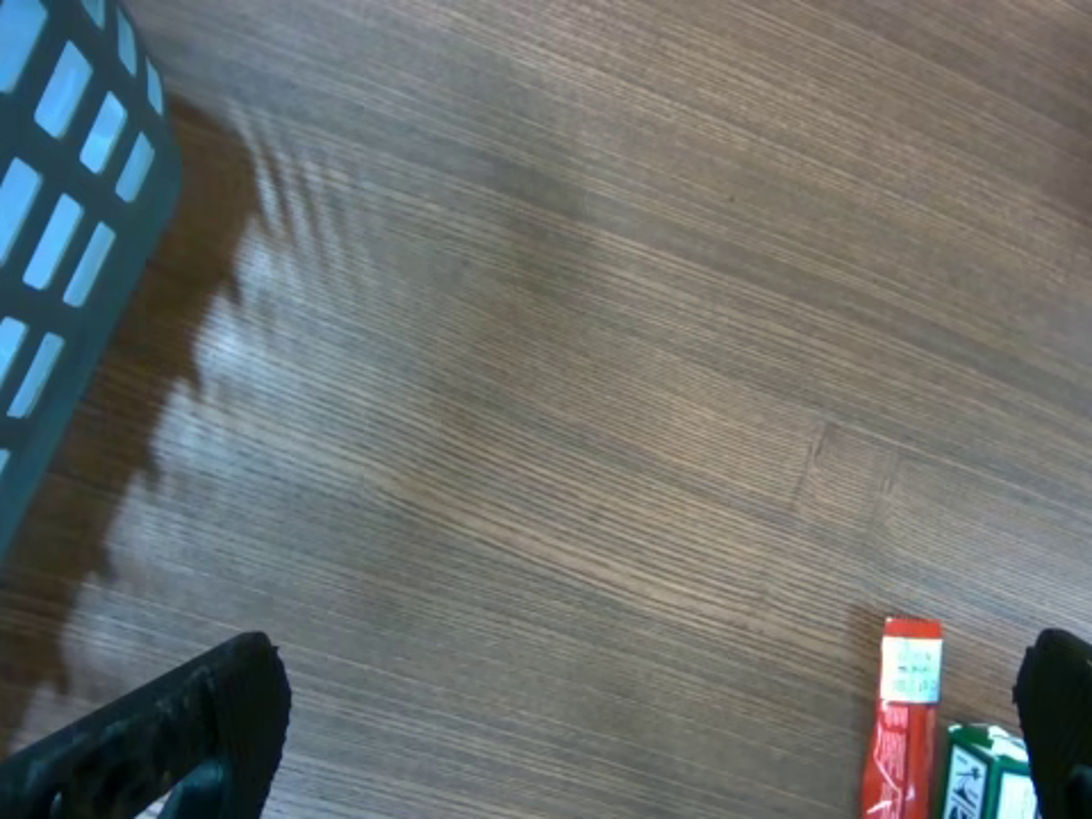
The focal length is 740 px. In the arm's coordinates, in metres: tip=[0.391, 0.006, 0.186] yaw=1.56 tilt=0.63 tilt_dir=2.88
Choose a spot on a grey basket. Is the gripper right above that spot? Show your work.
Grey basket: at (51, 155)
Where the gripper would land: (559, 573)
Gap right in the picture ≈ -0.141 m
Gap up in the picture ≈ 0.111 m
Picture right, in the arm's axes = (cos(yaw), sin(yaw)) = (cos(1.56), sin(1.56)) = (0.011, 1.000)
Picture up, in the arm's axes = (-sin(yaw), cos(yaw)) = (-1.000, 0.011)
Move = gap right * picture right + gap up * picture up = -0.141 * (0.011, 1.000) + 0.111 * (-1.000, 0.011) = (-0.113, -0.140) m
New position = tip + move = (0.391, 0.006) + (-0.113, -0.140) = (0.278, -0.134) m
Distance to move = sqrt((-0.113)^2 + (-0.140)^2) = 0.180 m
Lined up (within 0.02 m)? 0.180 >= 0.02, so no
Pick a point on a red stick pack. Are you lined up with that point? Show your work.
Red stick pack: at (906, 724)
Where the gripper would land: (559, 573)
Gap right in the picture ≈ 0.145 m
Gap up in the picture ≈ -0.061 m
Picture right, in the arm's axes = (cos(yaw), sin(yaw)) = (cos(1.56), sin(1.56)) = (0.011, 1.000)
Picture up, in the arm's axes = (-sin(yaw), cos(yaw)) = (-1.000, 0.011)
Move = gap right * picture right + gap up * picture up = 0.145 * (0.011, 1.000) + (-0.061) * (-1.000, 0.011) = (0.063, 0.144) m
New position = tip + move = (0.391, 0.006) + (0.063, 0.144) = (0.454, 0.150) m
Distance to move = sqrt(0.063^2 + 0.144^2) = 0.157 m
Lined up (within 0.02 m)? 0.157 >= 0.02, so no
